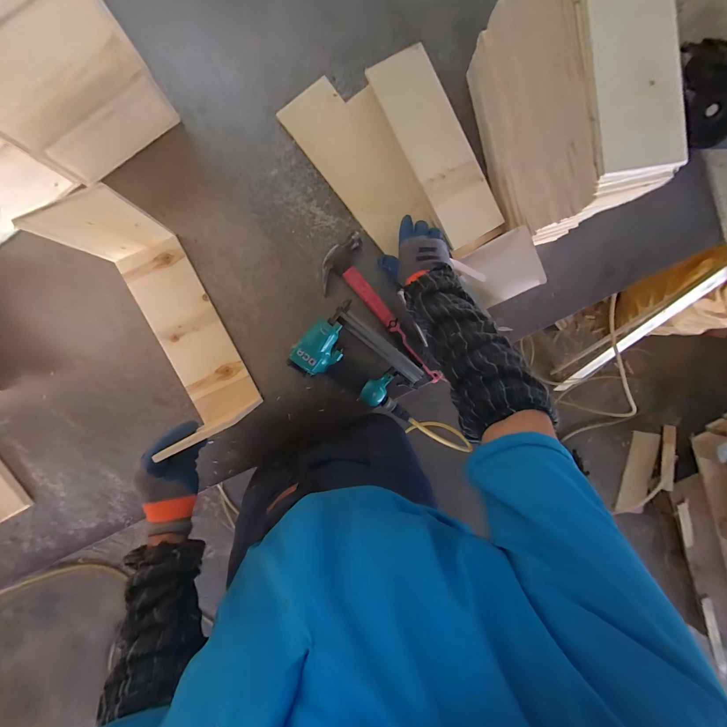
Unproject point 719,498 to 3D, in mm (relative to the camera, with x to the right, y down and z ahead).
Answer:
(1859, 703, 1651)

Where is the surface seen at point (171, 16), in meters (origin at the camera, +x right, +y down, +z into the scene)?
(-0.336, -0.608, 0.554)

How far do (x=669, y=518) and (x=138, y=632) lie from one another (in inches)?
93.79

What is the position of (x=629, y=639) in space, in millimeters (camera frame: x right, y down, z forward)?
(148, 154, 176)

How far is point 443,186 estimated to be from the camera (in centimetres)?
59.6

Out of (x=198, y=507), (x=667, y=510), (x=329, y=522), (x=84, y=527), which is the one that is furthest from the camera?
(x=667, y=510)

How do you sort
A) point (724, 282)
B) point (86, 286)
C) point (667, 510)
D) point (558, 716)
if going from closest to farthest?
point (558, 716) < point (86, 286) < point (724, 282) < point (667, 510)

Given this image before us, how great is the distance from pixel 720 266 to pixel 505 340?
1.122 metres

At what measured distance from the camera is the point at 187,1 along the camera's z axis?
561mm

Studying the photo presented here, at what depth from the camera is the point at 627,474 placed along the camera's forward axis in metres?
1.696

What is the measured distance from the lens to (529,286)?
626 mm

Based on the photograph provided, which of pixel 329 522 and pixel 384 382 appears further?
pixel 384 382

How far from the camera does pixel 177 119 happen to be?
558 millimetres

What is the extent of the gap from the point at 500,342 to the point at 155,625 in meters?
0.561

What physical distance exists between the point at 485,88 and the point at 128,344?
80.3 cm

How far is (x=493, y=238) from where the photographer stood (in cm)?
62.0

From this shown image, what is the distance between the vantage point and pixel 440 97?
58.1cm

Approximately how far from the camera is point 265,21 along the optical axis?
0.576 metres

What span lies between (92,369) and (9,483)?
10.27 inches

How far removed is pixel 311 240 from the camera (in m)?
0.609

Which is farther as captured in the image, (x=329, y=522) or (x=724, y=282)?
(x=724, y=282)

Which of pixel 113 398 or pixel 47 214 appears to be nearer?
pixel 47 214

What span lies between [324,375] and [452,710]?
513mm
